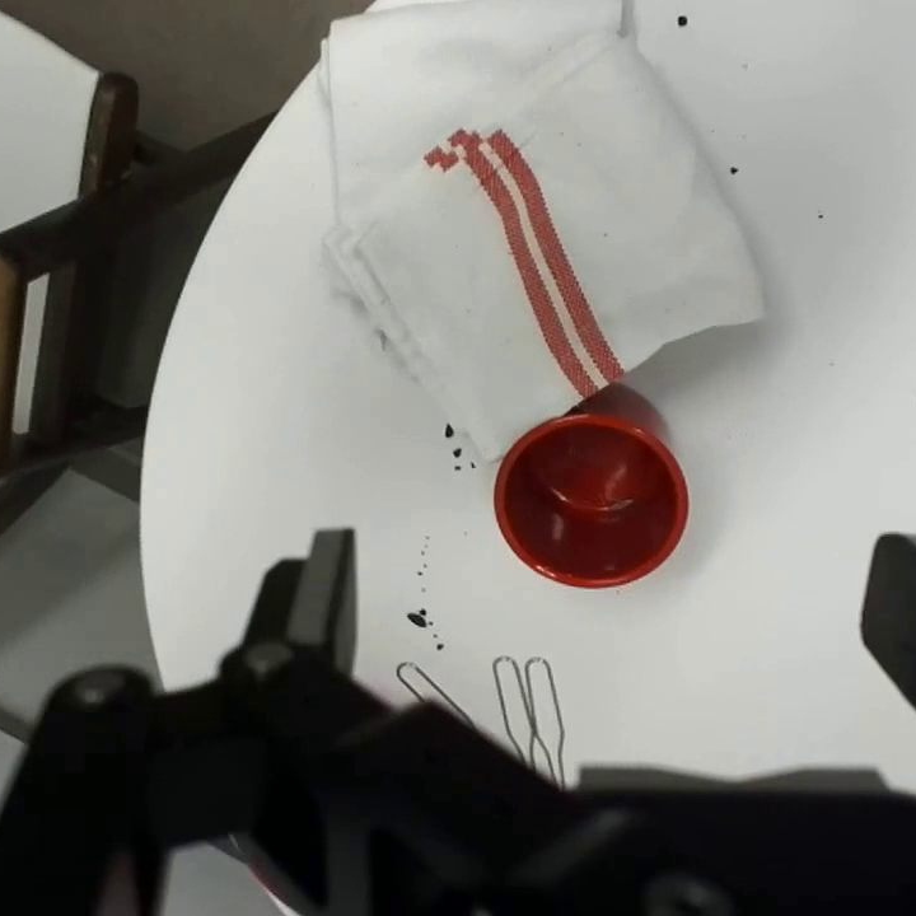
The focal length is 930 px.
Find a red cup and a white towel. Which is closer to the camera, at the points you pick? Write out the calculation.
Red cup: pixel (592, 504), depth ≈ 53.4 cm
White towel: pixel (536, 246), depth ≈ 44.7 cm
Comparison: 44.7 < 53.4
Closer: white towel
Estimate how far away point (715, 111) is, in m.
0.453
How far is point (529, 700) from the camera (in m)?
0.593
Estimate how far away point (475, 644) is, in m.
0.589
